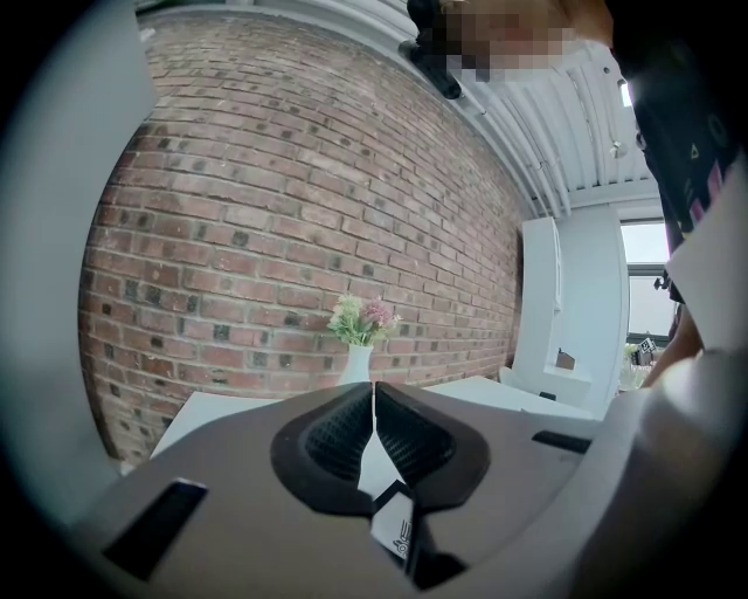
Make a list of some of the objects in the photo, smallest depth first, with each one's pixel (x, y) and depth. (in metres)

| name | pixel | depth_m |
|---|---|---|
| pink and white flower bouquet | [354, 322] | 0.399 |
| white flower vase | [357, 370] | 0.404 |

